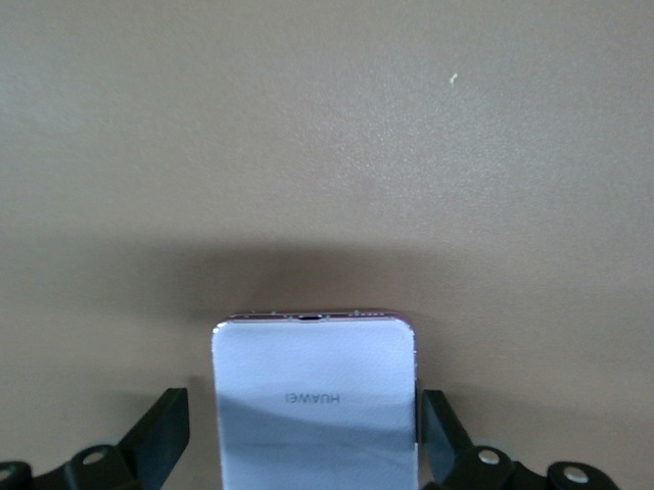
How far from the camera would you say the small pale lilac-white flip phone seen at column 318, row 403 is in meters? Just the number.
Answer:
0.14
